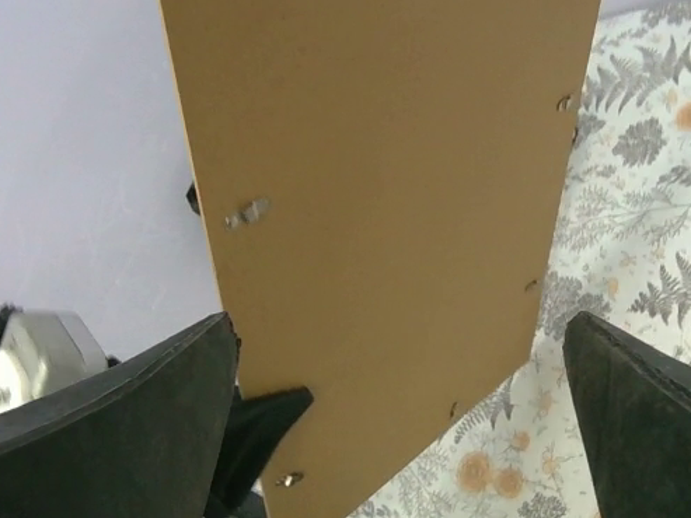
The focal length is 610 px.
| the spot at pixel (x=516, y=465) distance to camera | 55.5 centimetres. |
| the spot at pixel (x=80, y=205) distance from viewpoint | 84.9 centimetres. |
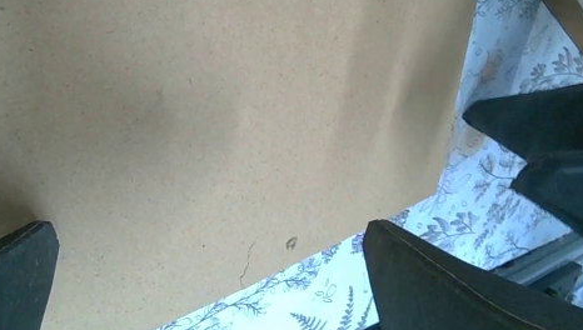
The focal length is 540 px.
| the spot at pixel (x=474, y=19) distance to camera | 27.0 centimetres. |
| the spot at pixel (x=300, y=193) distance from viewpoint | 22.3 centimetres. |
